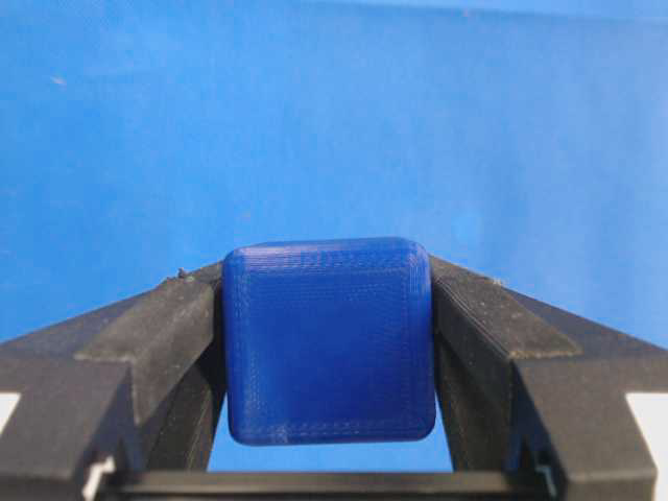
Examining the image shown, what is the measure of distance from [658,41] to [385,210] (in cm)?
13.2

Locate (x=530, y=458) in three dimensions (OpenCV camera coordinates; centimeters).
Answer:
(2.9, 2.9, 9.1)

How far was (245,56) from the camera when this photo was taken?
0.269m

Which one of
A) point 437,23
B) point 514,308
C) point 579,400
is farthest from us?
point 437,23

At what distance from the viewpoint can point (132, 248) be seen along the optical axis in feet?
0.892

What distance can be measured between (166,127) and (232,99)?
0.029 m

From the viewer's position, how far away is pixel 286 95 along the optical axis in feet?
0.887

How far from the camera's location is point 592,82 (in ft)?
0.891

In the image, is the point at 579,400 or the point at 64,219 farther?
the point at 64,219

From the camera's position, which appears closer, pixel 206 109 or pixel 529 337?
pixel 529 337

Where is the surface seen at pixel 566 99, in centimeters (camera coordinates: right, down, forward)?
(10.0, -6.0, 27.2)

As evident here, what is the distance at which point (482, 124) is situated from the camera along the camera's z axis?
272 mm

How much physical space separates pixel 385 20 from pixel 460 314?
0.596 feet

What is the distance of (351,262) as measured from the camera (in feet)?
0.411

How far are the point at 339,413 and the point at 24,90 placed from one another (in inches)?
8.34

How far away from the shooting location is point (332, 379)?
0.411 ft

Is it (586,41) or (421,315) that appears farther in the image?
(586,41)

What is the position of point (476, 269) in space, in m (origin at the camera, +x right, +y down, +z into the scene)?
(0.064, 0.010, 0.275)

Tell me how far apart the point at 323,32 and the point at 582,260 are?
142 mm

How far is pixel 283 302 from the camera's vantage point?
12.5 centimetres

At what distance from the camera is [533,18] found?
27.0cm

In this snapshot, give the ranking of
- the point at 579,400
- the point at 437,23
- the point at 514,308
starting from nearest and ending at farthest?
the point at 579,400 → the point at 514,308 → the point at 437,23
